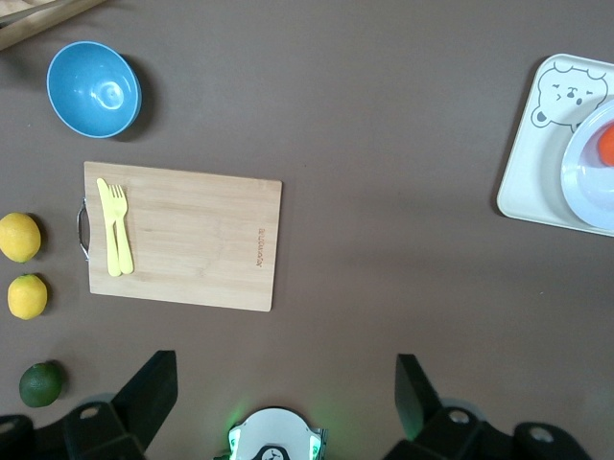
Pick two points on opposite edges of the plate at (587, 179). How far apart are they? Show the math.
True size ≈ 17.7 cm
Opposite edges: (587, 118), (587, 222)
Size in pixels = 222 − 118 = 104 px
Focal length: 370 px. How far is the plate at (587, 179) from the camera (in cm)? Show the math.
Distance = focal length × true size ÷ size in pixels = 370 × 17.7 ÷ 104 = 63.0 cm
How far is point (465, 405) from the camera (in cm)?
74.6
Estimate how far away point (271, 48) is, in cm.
58.2
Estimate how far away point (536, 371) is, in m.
0.726
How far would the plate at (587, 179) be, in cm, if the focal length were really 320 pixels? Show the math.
Distance = focal length × true size ÷ size in pixels = 320 × 17.7 ÷ 104 = 54.5 cm
